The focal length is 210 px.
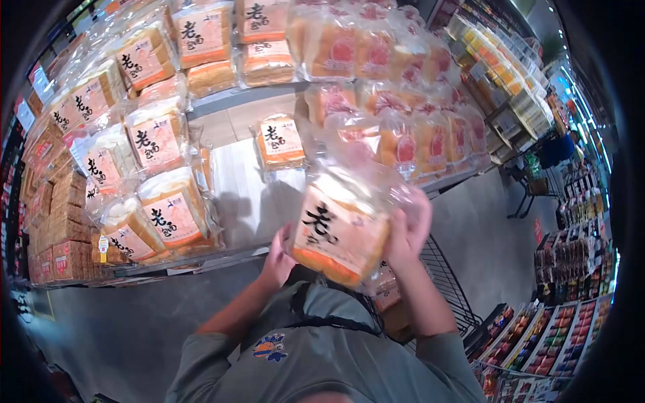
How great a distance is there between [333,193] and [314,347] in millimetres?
237

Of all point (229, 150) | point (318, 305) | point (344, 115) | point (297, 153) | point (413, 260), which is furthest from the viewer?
point (229, 150)

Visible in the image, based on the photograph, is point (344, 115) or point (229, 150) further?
point (229, 150)

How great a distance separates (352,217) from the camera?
0.853 feet

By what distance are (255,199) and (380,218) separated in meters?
0.523

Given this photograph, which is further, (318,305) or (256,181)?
(256,181)

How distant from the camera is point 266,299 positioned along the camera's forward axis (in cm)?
39.6

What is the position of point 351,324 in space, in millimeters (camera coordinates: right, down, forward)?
(80, 240, 350)

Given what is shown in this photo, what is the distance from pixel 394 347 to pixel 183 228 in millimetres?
523

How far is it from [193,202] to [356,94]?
0.559m

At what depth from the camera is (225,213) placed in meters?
0.672

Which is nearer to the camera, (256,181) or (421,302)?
(421,302)

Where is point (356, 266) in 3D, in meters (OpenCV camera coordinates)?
(0.071, 0.100, 0.306)

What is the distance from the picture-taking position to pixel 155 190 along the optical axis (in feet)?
1.458

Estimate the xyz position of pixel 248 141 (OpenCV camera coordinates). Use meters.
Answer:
(-0.243, -0.237, 0.756)

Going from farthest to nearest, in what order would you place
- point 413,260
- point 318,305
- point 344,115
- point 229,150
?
point 229,150 → point 344,115 → point 318,305 → point 413,260

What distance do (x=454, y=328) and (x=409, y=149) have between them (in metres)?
0.465

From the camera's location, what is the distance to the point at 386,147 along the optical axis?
506mm

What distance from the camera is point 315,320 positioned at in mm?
351

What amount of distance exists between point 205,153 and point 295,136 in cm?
31.9

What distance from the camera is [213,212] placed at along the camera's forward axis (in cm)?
61.8

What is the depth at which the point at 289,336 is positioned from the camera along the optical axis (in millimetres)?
279

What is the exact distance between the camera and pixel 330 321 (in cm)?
34.7
